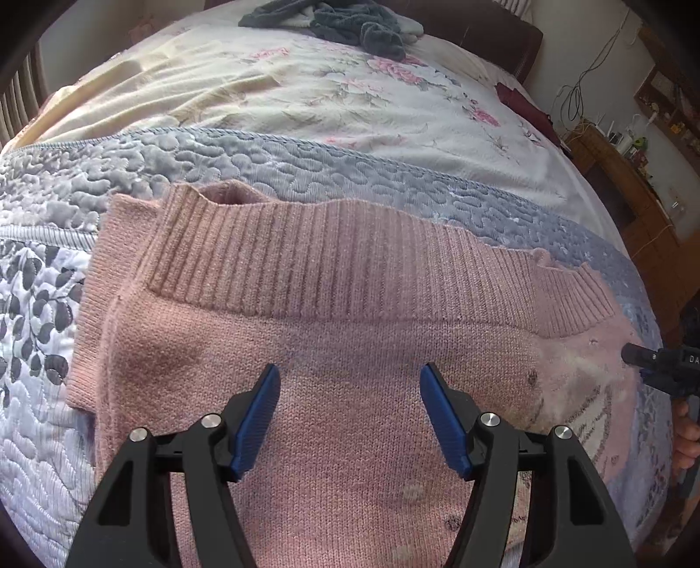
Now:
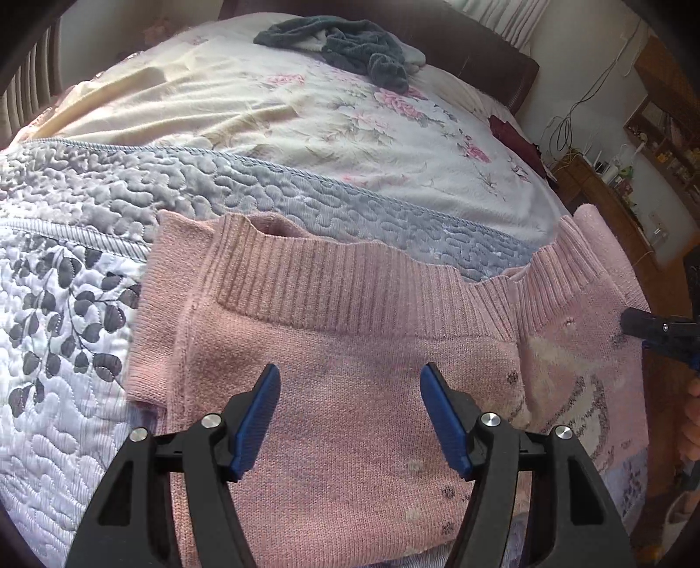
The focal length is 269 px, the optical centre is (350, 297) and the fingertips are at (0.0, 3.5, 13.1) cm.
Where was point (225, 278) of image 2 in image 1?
[161, 259]
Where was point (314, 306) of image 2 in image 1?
[272, 285]
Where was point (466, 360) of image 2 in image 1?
[485, 355]
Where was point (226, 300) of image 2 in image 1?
[161, 286]
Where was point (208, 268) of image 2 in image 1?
[145, 250]
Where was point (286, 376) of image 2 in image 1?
[231, 379]
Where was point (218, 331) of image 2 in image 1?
[144, 324]
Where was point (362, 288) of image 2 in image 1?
[335, 257]
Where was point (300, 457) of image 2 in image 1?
[252, 481]
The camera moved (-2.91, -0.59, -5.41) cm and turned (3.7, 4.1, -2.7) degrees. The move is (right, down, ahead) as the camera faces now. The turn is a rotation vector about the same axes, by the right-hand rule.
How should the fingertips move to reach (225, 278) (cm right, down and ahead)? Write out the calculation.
Match in image 1: (161, 259)
Lens distortion: too large to triangulate
Depth by eye ≈ 17.2 cm
Right of the camera ≈ -8.6 cm
Down from the camera ≈ -1.3 cm
Offset = (right, down, depth) − fingertips = (-8.6, -1.3, 17.2) − (0.0, 3.5, 13.1) = (-8.6, -4.8, 4.1) cm
Would the fingertips close on that exact spot? no
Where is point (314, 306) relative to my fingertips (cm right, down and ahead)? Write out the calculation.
Match in image 1: (272, 285)
Lens distortion: small
Without the rotation = (272, 285) rotated by (-3.7, -4.1, 2.7) degrees = (251, 298)
Parallax in x = 251 − 314 = -63 px
Pixels from centre = 251 − 350 = -99 px
Depth = (focal length × move right − pixels from centre × move ahead) ÷ parallax = (269 × (-2.91) − (-99) × (-5.41)) ÷ (-63) = (-782.79 − 535.59) ÷ (-63) = -1318.38 ÷ (-63) = 20.9 cm
Right of the camera = (x − centre x) × depth ÷ focal length = (314 − 350) × 20.9 ÷ 269 = -2.8 cm
Down from the camera = (y − centre y) × depth ÷ focal length = (306 − 297) × 20.9 ÷ 269 = 0.7 cm
Offset = (right, down, depth) − fingertips = (-2.8, 0.7, 20.9) − (0.0, 3.5, 13.1) = (-2.8, -2.8, 7.8) cm
Would the fingertips close on that exact spot? no
